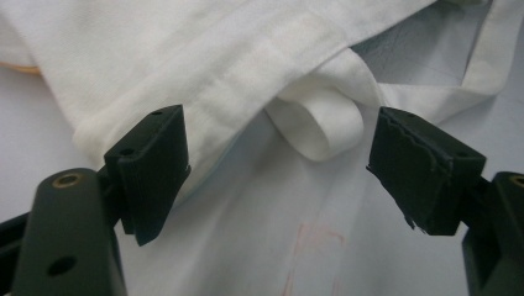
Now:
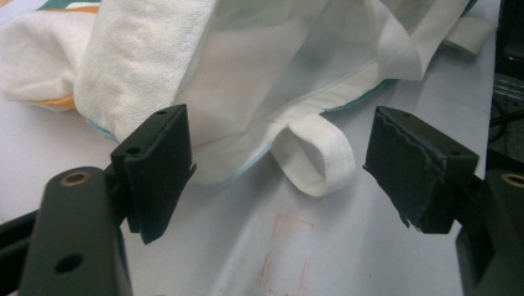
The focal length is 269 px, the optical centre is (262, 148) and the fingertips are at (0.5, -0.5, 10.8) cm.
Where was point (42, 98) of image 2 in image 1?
[3, 61]
